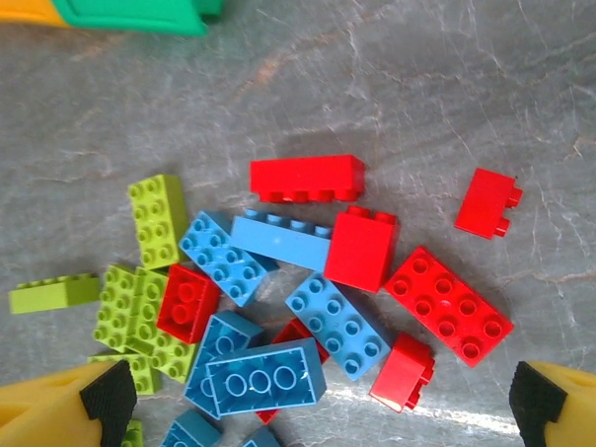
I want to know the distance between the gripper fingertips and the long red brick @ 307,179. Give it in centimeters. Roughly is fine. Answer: I'd put it at 14 cm.
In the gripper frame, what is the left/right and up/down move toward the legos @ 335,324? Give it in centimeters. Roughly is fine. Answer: Go 1 cm right and 8 cm down.
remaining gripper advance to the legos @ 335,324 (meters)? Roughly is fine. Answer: Roughly 0.11 m ahead of the tips.
